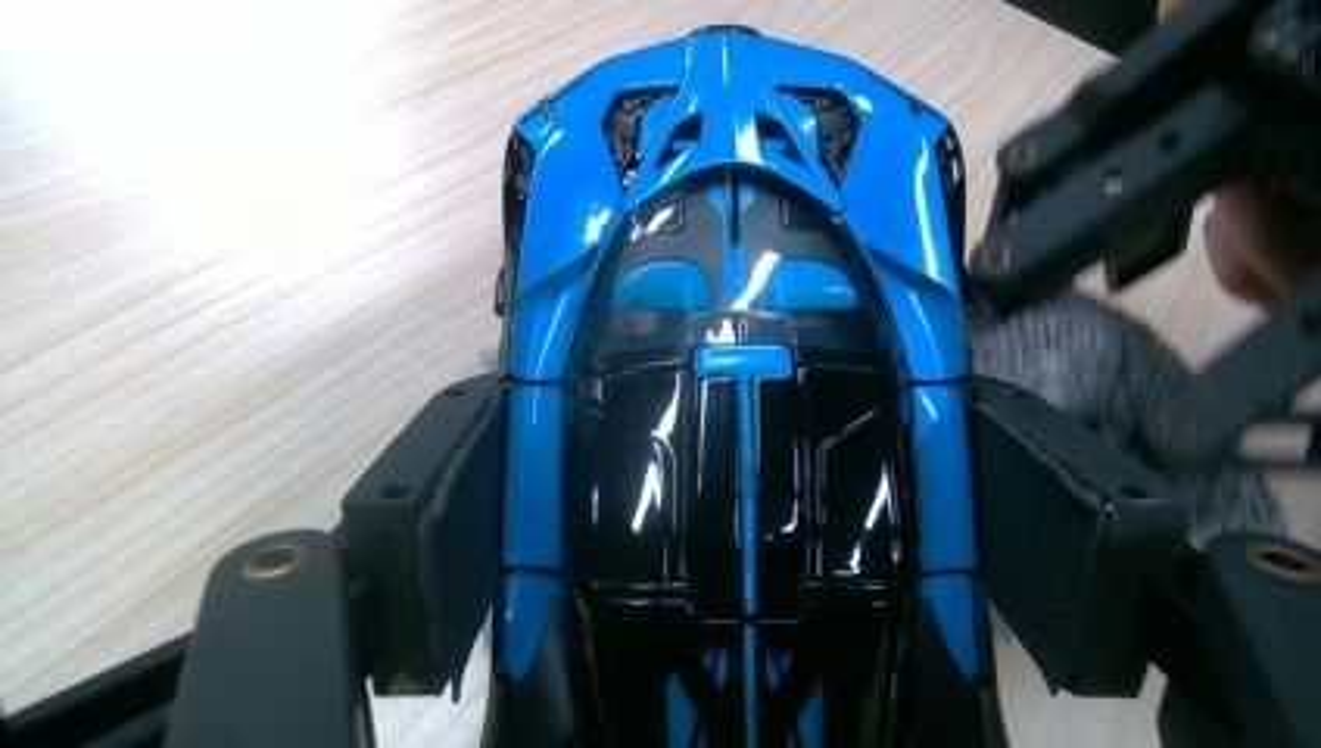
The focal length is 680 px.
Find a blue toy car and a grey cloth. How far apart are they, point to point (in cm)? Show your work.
Blue toy car: at (739, 603), depth ≈ 7.4 cm
Grey cloth: at (1116, 388), depth ≈ 12.4 cm
Difference in the image plane ≈ 7.9 cm
Depth difference = 12.4 - 7.4 = 5.0 cm
Straight-line distance = √(difference in the image plane² + depth difference²) = √(7.9² + 5.0²) = 9.3 cm
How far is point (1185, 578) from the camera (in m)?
0.06
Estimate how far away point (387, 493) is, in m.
0.07
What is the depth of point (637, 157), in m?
0.09
